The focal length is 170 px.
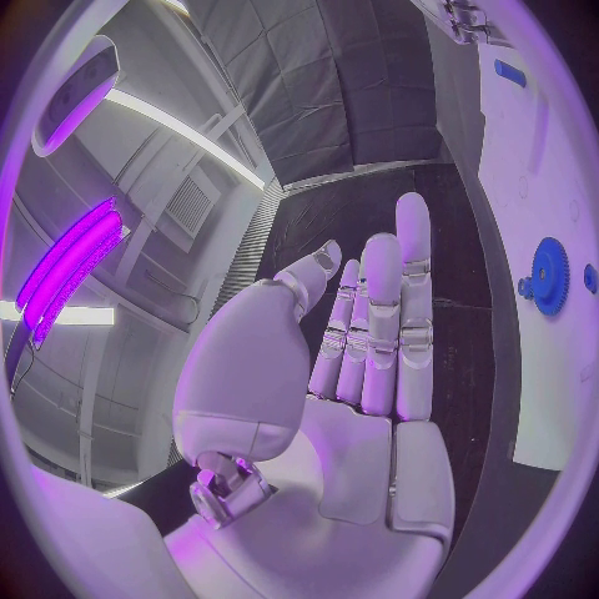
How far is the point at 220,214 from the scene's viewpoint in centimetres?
178.7

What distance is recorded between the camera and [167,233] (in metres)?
1.321

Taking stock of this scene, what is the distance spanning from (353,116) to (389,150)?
0.291 m

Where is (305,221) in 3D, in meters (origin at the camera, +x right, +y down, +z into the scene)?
(0.022, -0.431, 1.097)

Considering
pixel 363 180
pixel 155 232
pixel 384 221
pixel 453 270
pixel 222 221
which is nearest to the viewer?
pixel 453 270

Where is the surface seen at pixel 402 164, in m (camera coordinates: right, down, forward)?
(0.659, -0.719, 0.856)

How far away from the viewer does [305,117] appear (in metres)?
0.816

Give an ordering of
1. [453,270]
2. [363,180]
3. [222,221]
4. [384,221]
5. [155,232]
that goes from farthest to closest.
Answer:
[222,221]
[155,232]
[363,180]
[384,221]
[453,270]

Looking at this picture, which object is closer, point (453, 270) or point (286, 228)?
point (453, 270)

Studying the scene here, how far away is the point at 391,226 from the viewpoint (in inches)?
29.85

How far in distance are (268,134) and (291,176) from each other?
34.2 cm

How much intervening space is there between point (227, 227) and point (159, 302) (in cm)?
99.6

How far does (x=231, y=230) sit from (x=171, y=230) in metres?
0.651

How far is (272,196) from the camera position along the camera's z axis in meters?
1.498

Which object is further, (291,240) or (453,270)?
(291,240)

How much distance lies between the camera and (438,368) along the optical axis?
1.648 ft

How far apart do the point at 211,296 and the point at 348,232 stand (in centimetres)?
124.0

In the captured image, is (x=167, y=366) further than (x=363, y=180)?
Yes

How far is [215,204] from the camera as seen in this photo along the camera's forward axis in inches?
68.75

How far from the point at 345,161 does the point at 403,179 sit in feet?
1.339

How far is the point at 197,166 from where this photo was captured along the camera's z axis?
1481 mm

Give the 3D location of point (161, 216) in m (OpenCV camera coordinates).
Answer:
(-1.369, -0.662, 1.240)

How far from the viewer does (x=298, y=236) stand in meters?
1.066
